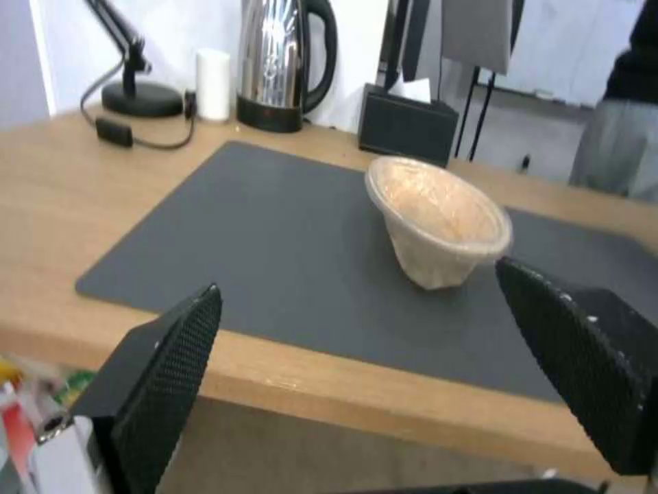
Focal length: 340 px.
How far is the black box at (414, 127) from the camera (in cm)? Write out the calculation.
Actual size ≈ 20.2 cm
Endpoints: (360, 115), (453, 136)
Size in pixels = √((453 - 360)² + (136 - 115)²) = 95 px
Distance = focal length × actual size / size in pixels = 340 × 20.2 / 95 = 72.3 cm
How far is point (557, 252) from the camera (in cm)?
49.9
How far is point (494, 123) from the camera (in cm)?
278.0
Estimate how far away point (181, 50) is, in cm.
80.2
